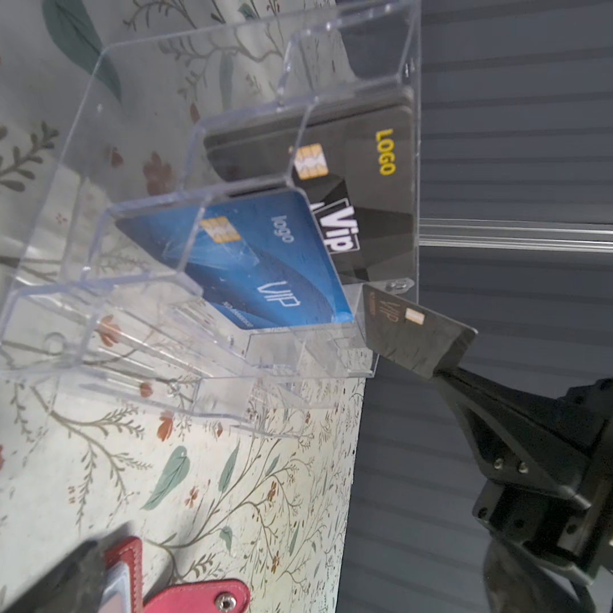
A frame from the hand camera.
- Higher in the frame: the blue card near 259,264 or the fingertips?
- The blue card near 259,264 is higher in the frame.
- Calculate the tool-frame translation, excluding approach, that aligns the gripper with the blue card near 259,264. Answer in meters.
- The gripper should go 0.010 m to the left and 0.053 m up.
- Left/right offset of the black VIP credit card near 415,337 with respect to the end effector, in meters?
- Should be 0.066 m to the right.
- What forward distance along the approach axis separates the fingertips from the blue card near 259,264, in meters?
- 0.057 m forward.
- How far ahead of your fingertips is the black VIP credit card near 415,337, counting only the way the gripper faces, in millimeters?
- 123 mm or so.
